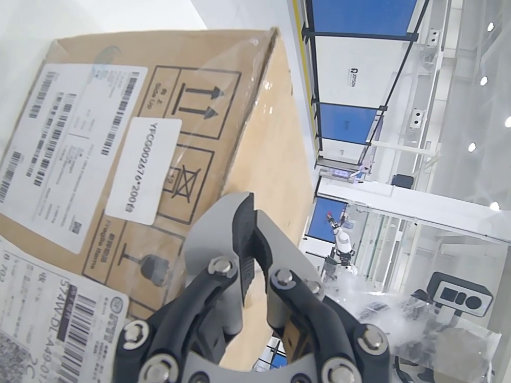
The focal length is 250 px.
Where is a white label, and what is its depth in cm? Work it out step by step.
Location: (58, 162)
Opposite edges: (32, 230), (94, 66)
Size in pixels = √((94 − 32)² + (230 − 66)²) = 175 px
True size ≈ 9.8 cm
Distance = focal length × true size ÷ size in pixels = 250 × 9.8 ÷ 175 = 14.0 cm
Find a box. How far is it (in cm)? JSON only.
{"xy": [135, 130], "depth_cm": 11.9}
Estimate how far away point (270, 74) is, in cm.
11.3
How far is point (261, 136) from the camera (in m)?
0.125
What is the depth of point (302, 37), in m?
2.555
